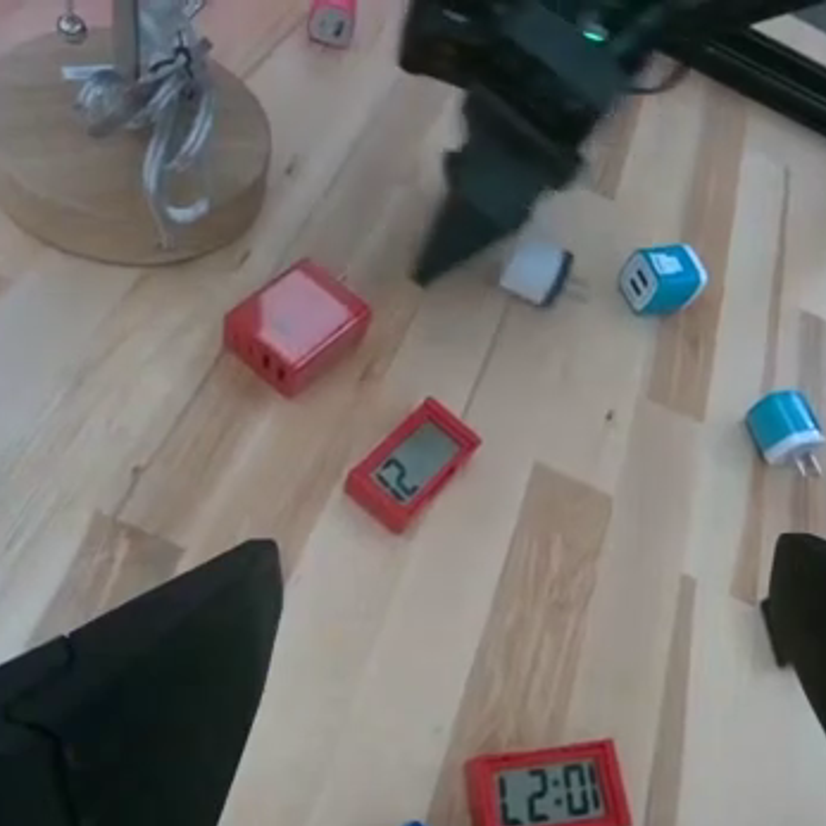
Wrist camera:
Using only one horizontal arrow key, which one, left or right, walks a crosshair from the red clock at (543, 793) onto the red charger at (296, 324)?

left

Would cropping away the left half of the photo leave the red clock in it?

yes

